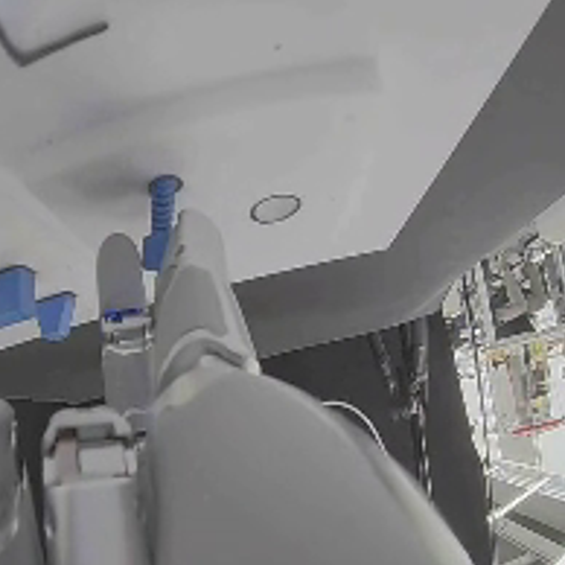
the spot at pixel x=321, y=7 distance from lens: 8cm
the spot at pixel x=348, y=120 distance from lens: 13cm
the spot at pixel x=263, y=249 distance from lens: 21cm
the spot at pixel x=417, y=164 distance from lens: 17cm
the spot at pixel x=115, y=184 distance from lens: 12cm
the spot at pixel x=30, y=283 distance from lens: 15cm
